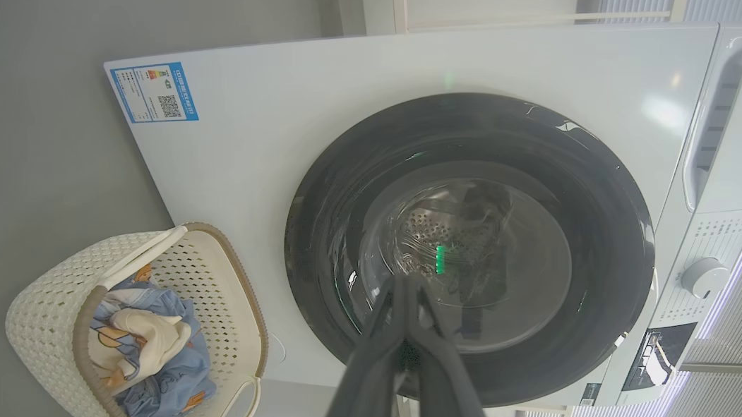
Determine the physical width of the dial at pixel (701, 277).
5.0cm
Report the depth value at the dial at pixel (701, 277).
43.4cm
